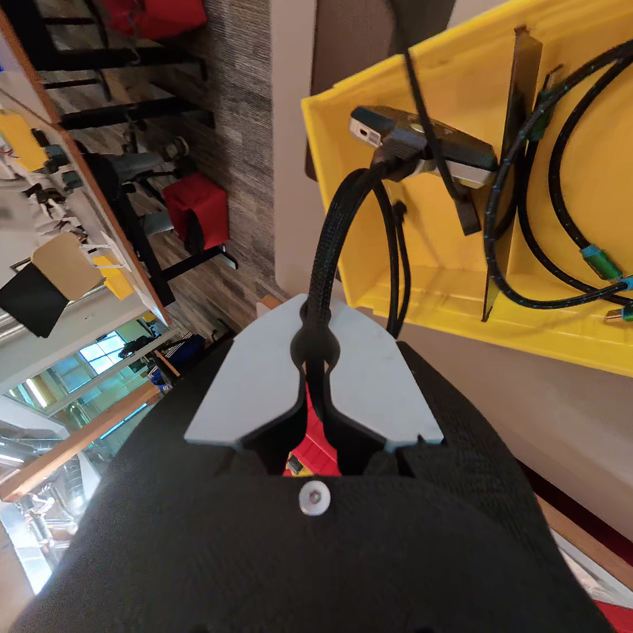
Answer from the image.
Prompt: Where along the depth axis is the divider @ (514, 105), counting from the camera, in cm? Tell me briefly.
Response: Roughly 16.3cm.

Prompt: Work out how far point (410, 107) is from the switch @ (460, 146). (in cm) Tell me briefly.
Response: Around 13.7cm, point to point.

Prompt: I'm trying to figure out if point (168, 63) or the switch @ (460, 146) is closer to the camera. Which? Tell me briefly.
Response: That would be the switch @ (460, 146).

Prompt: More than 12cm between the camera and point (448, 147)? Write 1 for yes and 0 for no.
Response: 1

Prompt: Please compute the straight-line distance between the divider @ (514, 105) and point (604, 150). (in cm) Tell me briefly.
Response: About 9.6cm, straight-line.

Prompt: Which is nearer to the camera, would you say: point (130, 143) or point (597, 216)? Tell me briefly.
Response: The closer one is point (597, 216).

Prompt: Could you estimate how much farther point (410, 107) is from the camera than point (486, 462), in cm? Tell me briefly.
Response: 19.3cm behind.

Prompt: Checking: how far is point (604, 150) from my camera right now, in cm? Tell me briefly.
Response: It's 19.6cm away.

